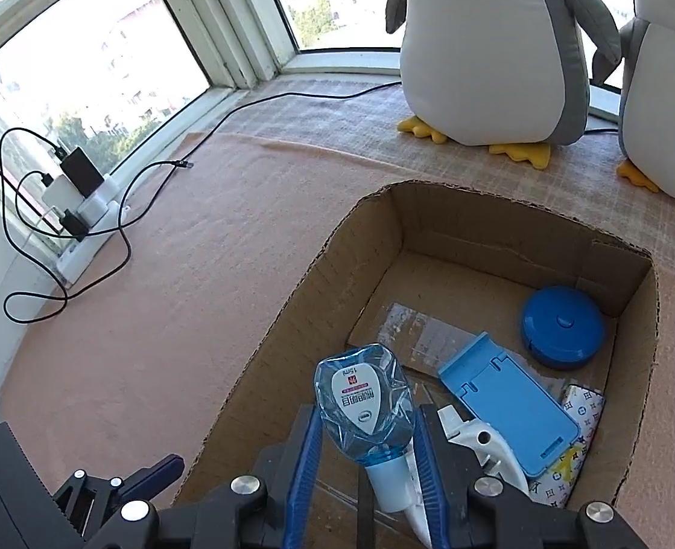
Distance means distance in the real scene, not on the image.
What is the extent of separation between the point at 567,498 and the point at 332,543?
0.403 ft

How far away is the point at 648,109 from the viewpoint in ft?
0.609

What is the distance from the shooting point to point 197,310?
29.5 centimetres

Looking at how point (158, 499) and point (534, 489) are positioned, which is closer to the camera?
point (534, 489)

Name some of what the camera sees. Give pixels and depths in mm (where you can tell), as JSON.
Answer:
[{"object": "blue flat stand", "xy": [508, 413], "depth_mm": 159}, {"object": "open cardboard box", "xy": [275, 345], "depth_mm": 182}, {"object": "small clear-blue bottle", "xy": [364, 405]}, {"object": "blue round case", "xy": [563, 324], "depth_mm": 174}]

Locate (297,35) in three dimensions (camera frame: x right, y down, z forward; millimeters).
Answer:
(-72, -398, 523)

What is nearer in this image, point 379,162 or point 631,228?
point 631,228

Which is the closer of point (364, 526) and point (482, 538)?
point (482, 538)

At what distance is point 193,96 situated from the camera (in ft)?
1.832

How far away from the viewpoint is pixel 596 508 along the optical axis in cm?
5.4

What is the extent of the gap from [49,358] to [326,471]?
1.240 ft

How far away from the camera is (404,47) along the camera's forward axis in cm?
28.9

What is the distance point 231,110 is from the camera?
20.76 inches

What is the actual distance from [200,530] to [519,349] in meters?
0.185

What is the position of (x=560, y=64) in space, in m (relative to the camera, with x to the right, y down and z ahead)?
(0.164, -0.167, 0.215)

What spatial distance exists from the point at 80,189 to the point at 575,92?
559mm

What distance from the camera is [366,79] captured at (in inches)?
17.90

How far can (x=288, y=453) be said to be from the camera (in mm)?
86
